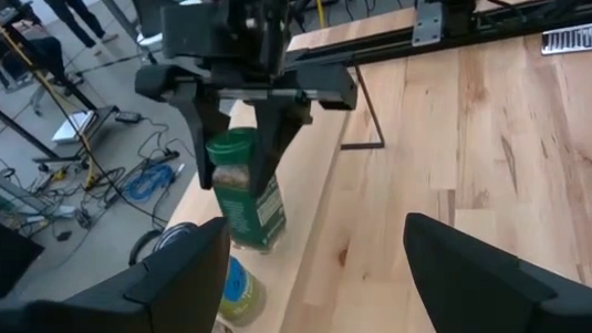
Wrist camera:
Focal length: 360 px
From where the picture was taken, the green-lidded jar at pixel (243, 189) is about twenty-eight centimetres away.
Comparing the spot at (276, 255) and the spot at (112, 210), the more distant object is the spot at (112, 210).
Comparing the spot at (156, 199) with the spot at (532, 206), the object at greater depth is the spot at (156, 199).
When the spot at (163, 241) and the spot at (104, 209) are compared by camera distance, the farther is the spot at (104, 209).
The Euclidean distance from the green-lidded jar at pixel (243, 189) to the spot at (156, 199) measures one hundred ninety-three centimetres.
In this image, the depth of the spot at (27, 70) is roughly two hundred eighty centimetres.
